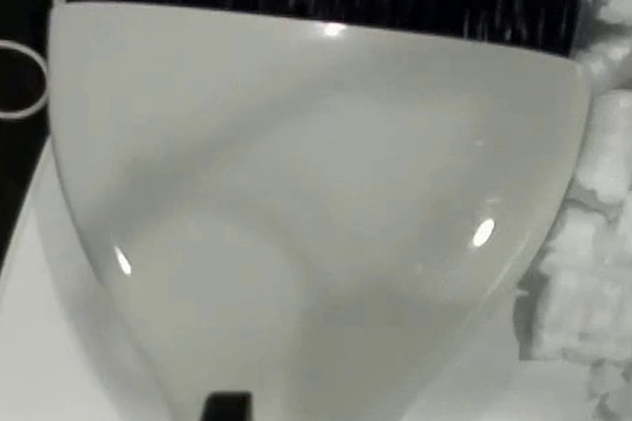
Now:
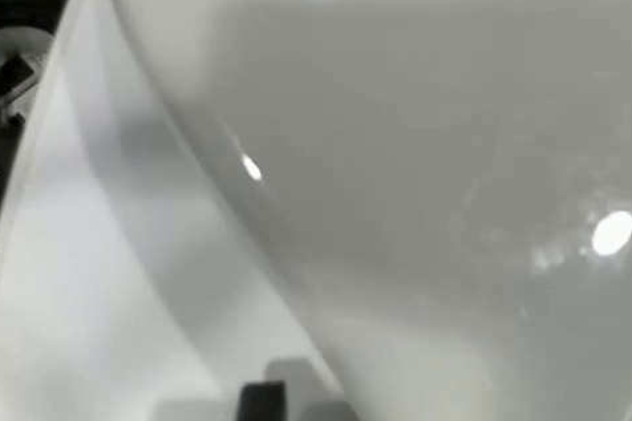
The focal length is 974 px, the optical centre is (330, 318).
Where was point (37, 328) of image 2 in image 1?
[16, 342]
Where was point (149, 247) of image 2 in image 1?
[89, 293]
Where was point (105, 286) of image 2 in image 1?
[61, 316]
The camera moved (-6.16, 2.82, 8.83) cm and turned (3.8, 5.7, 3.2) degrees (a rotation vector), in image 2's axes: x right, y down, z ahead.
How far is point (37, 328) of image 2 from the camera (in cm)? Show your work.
Match in image 1: (16, 342)
Lens distortion: small
Corrected for the turn = (16, 342) rotated by (-3.8, -5.7, -3.2) degrees = (-93, 430)
Parallax in x = -93 - 37 = -130 px
Pixels from centre = -93 - 330 = -423 px
Depth = (focal length * move right - pixels from centre * move ahead) / parallax = (974 * (-6.16) - (-423) * 8.83) / (-130) = (-5999.84 - (-3735.09)) / (-130) = -2264.75 / (-130) = 17.4 cm
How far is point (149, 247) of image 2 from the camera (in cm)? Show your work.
Match in image 1: (89, 293)
Lens distortion: small
Corrected for the turn = (89, 293) rotated by (-3.8, -5.7, -3.2) degrees = (-16, 375)
Parallax in x = -16 - 149 = -165 px
Pixels from centre = -16 - 330 = -346 px
Depth = (focal length * move right - pixels from centre * move ahead) / parallax = (974 * (-6.16) - (-346) * 8.83) / (-165) = (-5999.84 - (-3055.18)) / (-165) = -2944.66 / (-165) = 17.8 cm
